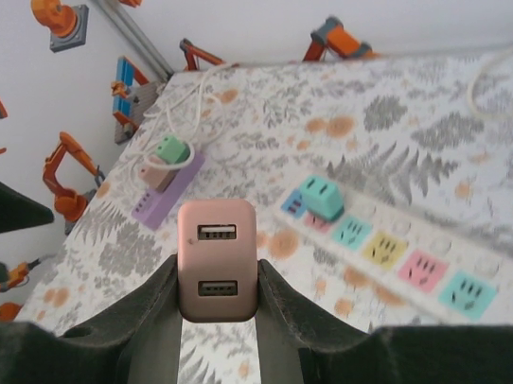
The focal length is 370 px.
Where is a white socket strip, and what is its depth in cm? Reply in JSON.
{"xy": [444, 273], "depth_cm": 34.4}
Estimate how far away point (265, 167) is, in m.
0.576
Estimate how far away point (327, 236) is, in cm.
42.8
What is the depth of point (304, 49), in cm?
66.2
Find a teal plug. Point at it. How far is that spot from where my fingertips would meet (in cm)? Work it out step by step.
Where the fingertips would meet: pixel (219, 265), depth ≈ 14.9 cm
Teal plug: pixel (172, 150), depth ≈ 61.9 cm
Forward = object depth - fingertip depth = 61.9 - 14.9 = 47.0 cm
Right of the fingertips ≈ -8.4 cm
Down from the fingertips ≈ -13.1 cm
Total distance = √(forward² + right² + down²) = √(47.0² + (-8.4)² + (-13.1)²) = 49.5 cm
